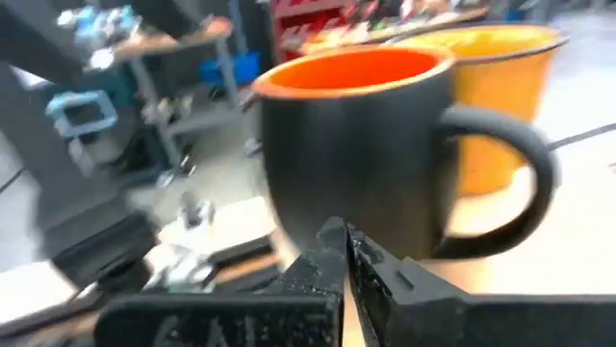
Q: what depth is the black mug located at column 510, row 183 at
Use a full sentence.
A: From where the picture was taken, the black mug located at column 510, row 183 is about 21.8 centimetres away.
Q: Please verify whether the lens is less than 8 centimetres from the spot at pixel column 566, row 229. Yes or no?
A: No
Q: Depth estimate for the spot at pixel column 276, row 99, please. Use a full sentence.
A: Measured from the camera, the spot at pixel column 276, row 99 is 13.0 centimetres away.
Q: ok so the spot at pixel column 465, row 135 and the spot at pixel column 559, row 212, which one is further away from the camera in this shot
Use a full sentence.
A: As for the spot at pixel column 465, row 135 and the spot at pixel column 559, row 212, the farther away is the spot at pixel column 559, row 212.
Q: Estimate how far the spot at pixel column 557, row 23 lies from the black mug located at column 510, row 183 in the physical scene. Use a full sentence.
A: The direct distance between the black mug located at column 510, row 183 and the spot at pixel column 557, row 23 works out to 602.3 centimetres.
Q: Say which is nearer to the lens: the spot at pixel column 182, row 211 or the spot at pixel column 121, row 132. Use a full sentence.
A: From the camera's viewpoint, the closer of the spot at pixel column 182, row 211 and the spot at pixel column 121, row 132 is the spot at pixel column 182, row 211.
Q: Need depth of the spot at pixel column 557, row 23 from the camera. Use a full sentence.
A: Measured from the camera, the spot at pixel column 557, row 23 is 455.6 centimetres away.
